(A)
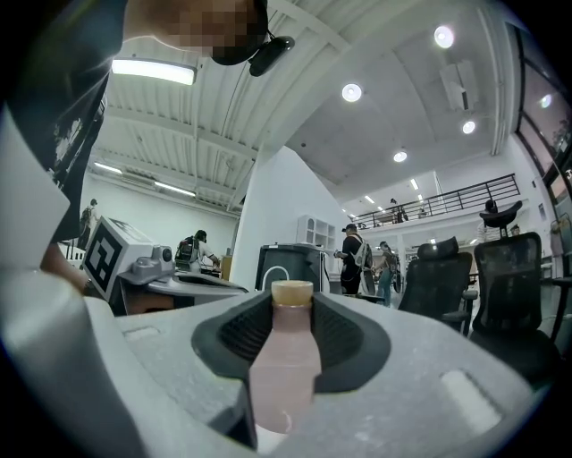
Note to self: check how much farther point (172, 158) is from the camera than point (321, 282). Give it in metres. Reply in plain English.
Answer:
Point (172, 158) is 1.0 meters farther back.
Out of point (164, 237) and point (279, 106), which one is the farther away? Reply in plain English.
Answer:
Point (164, 237), by depth.
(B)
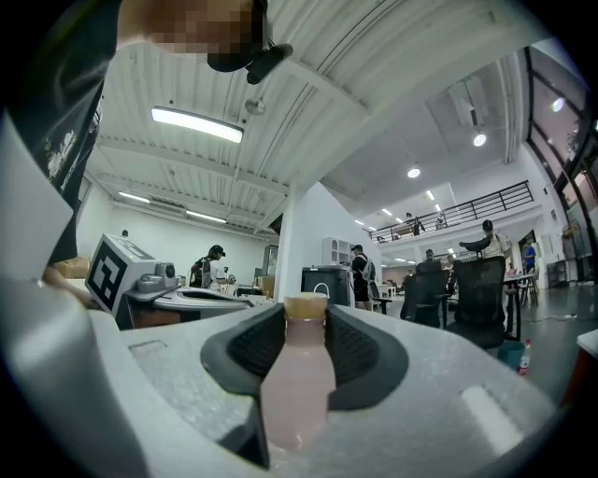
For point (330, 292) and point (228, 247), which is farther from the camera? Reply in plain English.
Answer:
Point (228, 247) is further.
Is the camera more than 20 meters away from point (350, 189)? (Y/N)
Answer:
N.
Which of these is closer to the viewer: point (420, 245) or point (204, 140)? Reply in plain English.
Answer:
Point (204, 140) is in front.
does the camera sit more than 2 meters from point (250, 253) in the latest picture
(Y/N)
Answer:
Y.
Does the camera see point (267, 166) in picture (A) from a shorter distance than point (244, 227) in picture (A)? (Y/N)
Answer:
N.
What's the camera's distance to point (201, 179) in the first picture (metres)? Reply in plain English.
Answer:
Somewhere near 3.0 meters.
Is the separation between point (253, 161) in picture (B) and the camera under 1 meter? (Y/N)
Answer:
N.
